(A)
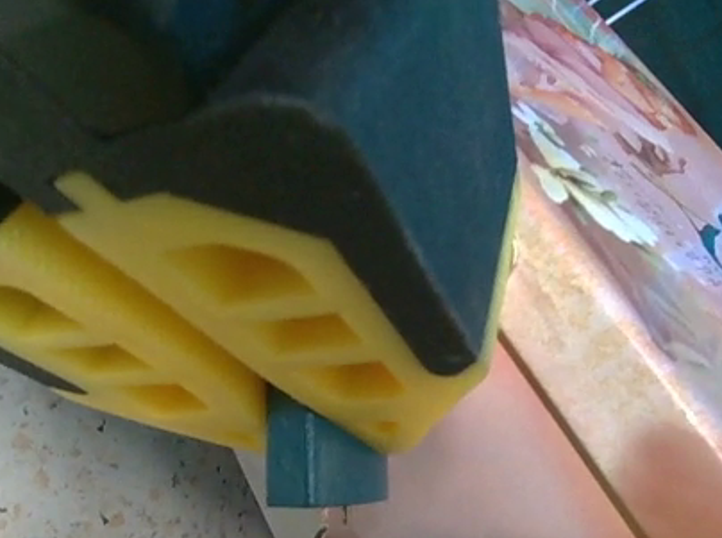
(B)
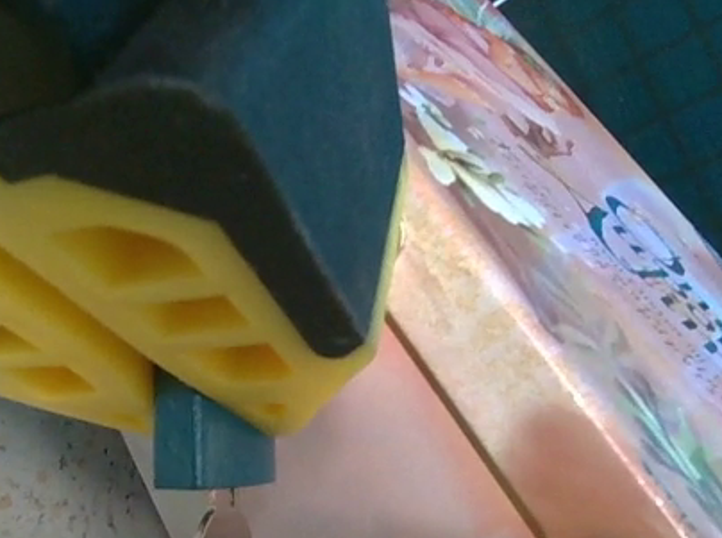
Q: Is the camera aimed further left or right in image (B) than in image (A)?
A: right
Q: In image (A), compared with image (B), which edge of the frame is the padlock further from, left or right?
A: left
